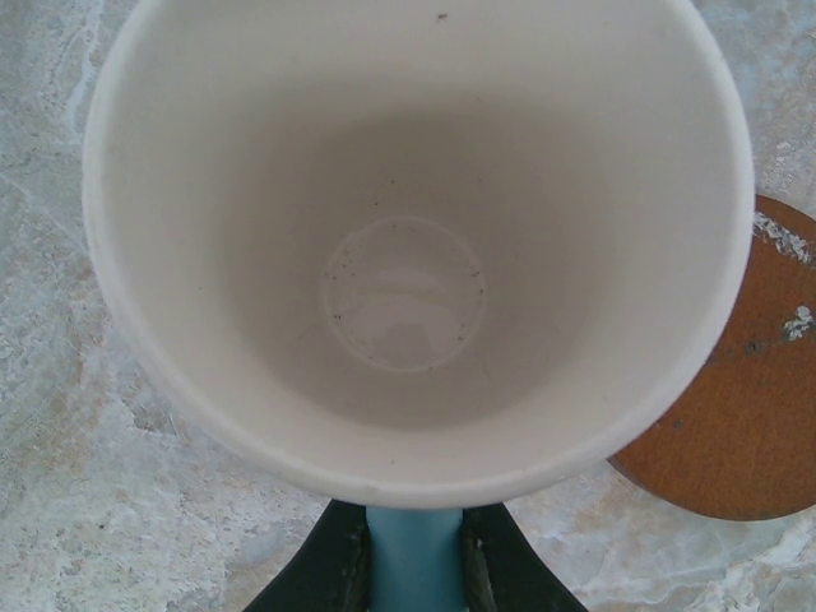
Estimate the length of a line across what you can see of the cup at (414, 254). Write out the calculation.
Physical size: about 7.8 cm
Opposite edges: (92, 254), (747, 254)
Apparent size = 747 - 92 = 655 px
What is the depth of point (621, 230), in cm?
7.9
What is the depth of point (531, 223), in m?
0.110
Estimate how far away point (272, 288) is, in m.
0.106
